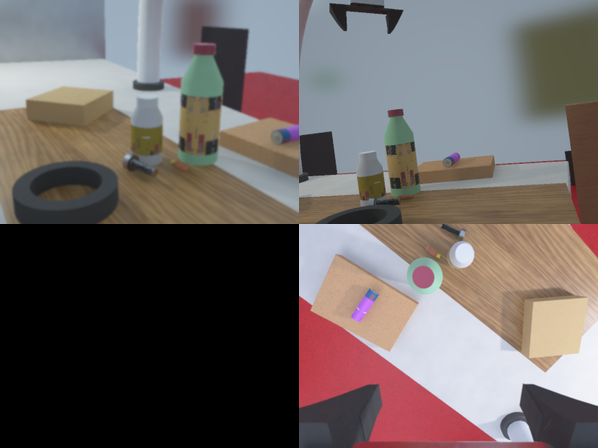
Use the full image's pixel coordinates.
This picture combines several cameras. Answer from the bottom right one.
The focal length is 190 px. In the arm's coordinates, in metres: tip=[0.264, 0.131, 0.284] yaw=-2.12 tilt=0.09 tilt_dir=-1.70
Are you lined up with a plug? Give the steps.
Plug: pixel (432, 252)
Where the gripper would land: (437, 304)
Gap right in the picture: about -0.009 m
Gap up in the picture: about 0.110 m
Picture right, in the arm's axes = (cos(yaw), sin(yaw)) = (cos(-2.12), sin(-2.12)) = (-0.522, -0.853)
Picture up, in the arm's axes = (-sin(yaw), cos(yaw)) = (0.853, -0.522)
Move = gap right * picture right + gap up * picture up = -0.009 * (-0.522, -0.853) + 0.110 * (0.853, -0.522) = (0.099, -0.050) m
New position = tip + move = (0.264, 0.131) + (0.099, -0.050) = (0.363, 0.081) m
Length of the move = sqrt(0.099^2 + (-0.050)^2) = 0.111 m
Lined up (within 0.02 m)? 0.111 >= 0.02, so no
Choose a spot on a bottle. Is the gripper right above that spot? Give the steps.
Bottle: pixel (424, 276)
Where the gripper would land: (437, 304)
Gap right in the picture: about -0.020 m
Gap up in the picture: about 0.066 m
Picture right, in the arm's axes = (cos(yaw), sin(yaw)) = (cos(-2.12), sin(-2.12)) = (-0.522, -0.853)
Picture up, in the arm's axes = (-sin(yaw), cos(yaw)) = (0.853, -0.522)
Move = gap right * picture right + gap up * picture up = -0.020 * (-0.522, -0.853) + 0.066 * (0.853, -0.522) = (0.067, -0.017) m
New position = tip + move = (0.264, 0.131) + (0.067, -0.017) = (0.331, 0.114) m
Length of the move = sqrt(0.067^2 + (-0.017)^2) = 0.069 m
Lined up (within 0.02 m)? 0.069 >= 0.02, so no
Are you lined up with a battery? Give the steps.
Battery: pixel (365, 304)
Where the gripper would land: (437, 304)
Gap right in the picture: about -0.144 m
Gap up in the picture: about 0.010 m
Picture right, in the arm's axes = (cos(yaw), sin(yaw)) = (cos(-2.12), sin(-2.12)) = (-0.522, -0.853)
Picture up, in the arm's axes = (-sin(yaw), cos(yaw)) = (0.853, -0.522)
Move = gap right * picture right + gap up * picture up = -0.144 * (-0.522, -0.853) + 0.010 * (0.853, -0.522) = (0.084, 0.118) m
New position = tip + move = (0.264, 0.131) + (0.084, 0.118) = (0.348, 0.249) m
Length of the move = sqrt(0.084^2 + 0.118^2) = 0.145 m
Lined up (within 0.02 m)? 0.145 >= 0.02, so no
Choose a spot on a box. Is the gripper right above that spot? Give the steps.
Box: pixel (349, 295)
Where the gripper would land: (437, 304)
Gap right in the picture: about -0.181 m
Gap up in the picture: about 0.028 m
Picture right, in the arm's axes = (cos(yaw), sin(yaw)) = (cos(-2.12), sin(-2.12)) = (-0.522, -0.853)
Picture up, in the arm's axes = (-sin(yaw), cos(yaw)) = (0.853, -0.522)
Move = gap right * picture right + gap up * picture up = -0.181 * (-0.522, -0.853) + 0.028 * (0.853, -0.522) = (0.118, 0.140) m
New position = tip + move = (0.264, 0.131) + (0.118, 0.140) = (0.382, 0.271) m
Length of the move = sqrt(0.118^2 + 0.140^2) = 0.183 m
Lined up (within 0.02 m)? 0.183 >= 0.02, so no
